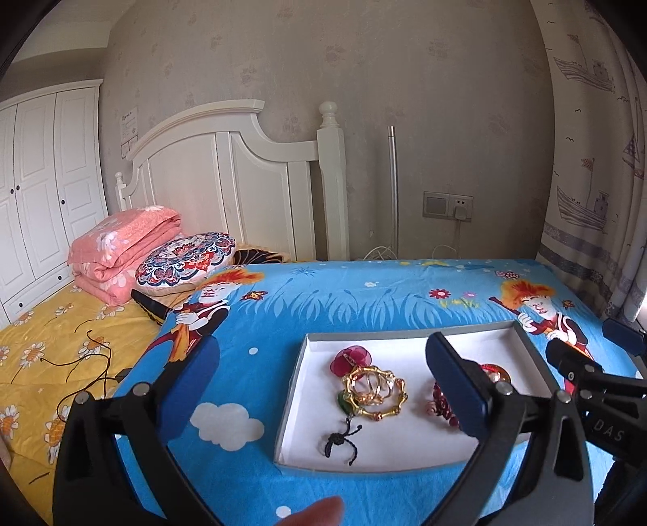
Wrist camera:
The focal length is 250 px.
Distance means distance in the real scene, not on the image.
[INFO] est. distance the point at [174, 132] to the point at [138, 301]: 801mm
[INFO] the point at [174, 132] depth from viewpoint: 910mm
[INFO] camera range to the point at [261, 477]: 161mm
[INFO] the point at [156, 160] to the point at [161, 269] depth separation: 380mm
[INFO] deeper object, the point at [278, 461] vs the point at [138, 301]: The point at [138, 301]
